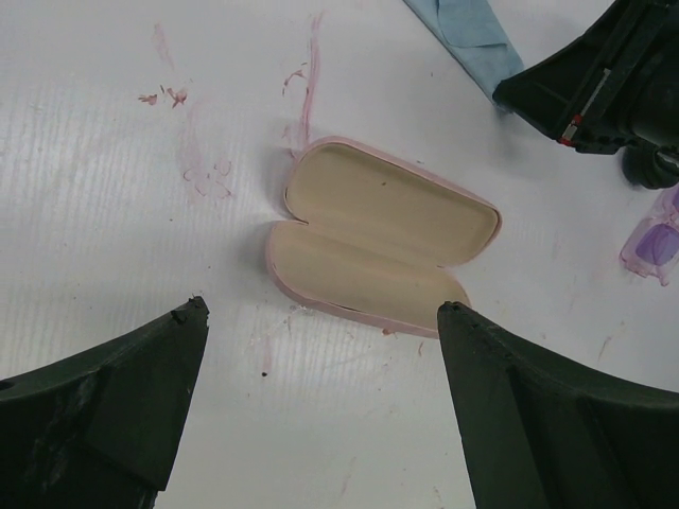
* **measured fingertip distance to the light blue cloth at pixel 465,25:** 27.7 centimetres
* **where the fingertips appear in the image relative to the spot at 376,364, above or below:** above
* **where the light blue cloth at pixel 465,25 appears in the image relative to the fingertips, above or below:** above
